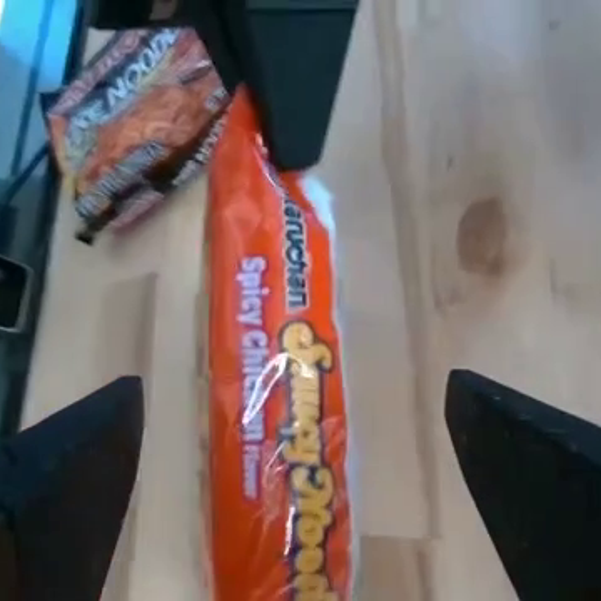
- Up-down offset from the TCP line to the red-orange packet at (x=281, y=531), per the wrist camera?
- 23 millimetres down.
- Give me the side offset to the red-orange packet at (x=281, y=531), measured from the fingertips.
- 3 millimetres to the left.
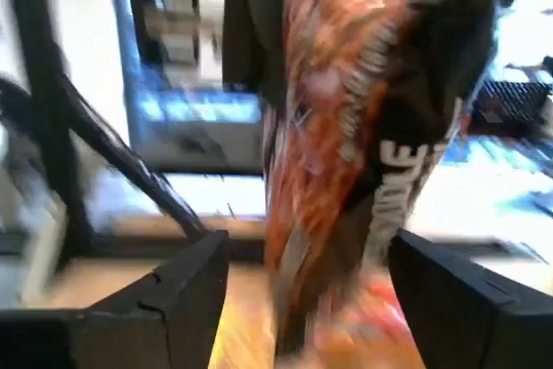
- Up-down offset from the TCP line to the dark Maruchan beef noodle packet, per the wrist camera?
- 56 millimetres up.
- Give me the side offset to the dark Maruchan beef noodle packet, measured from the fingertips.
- 12 millimetres to the right.
